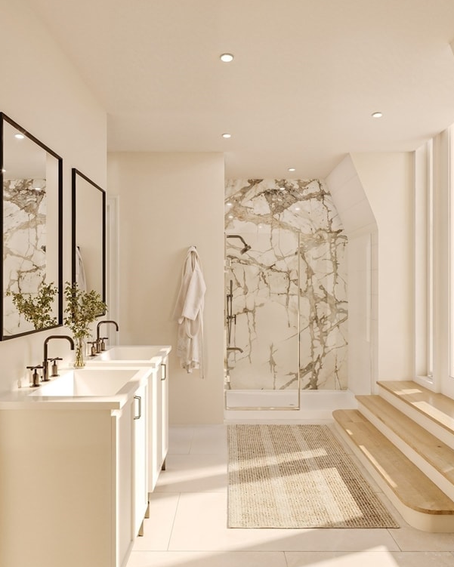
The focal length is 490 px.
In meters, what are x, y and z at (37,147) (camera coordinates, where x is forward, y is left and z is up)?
(2.26, 0.87, 0.62)

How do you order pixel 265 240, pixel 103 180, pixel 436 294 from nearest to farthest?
pixel 103 180
pixel 436 294
pixel 265 240

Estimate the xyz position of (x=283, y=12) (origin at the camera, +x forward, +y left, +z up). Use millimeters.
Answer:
(2308, -265, 1270)

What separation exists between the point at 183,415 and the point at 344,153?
2925mm

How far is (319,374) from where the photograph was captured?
5.68 m

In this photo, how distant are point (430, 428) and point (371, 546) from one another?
50.2 inches

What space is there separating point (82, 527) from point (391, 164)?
13.5 feet

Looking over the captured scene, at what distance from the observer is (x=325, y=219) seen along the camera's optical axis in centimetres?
573

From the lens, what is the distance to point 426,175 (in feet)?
15.2

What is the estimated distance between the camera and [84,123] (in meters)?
3.07

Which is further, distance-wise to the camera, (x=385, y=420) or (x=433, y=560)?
(x=385, y=420)

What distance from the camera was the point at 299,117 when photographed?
3723mm

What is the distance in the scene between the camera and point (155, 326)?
464 cm

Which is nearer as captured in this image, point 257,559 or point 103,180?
point 257,559

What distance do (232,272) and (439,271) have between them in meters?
2.03

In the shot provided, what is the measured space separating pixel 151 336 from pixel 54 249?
7.42 ft

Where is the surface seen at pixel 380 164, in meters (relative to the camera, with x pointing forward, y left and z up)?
(4.71, -1.47, 1.13)

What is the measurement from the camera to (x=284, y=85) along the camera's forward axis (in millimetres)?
3142

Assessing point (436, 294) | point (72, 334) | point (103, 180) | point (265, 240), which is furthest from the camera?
point (265, 240)

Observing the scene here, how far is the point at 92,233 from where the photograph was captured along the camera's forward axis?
3.22 metres

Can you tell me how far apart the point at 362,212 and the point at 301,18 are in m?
2.88

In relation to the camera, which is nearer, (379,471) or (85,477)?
(85,477)

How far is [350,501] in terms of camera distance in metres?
3.04
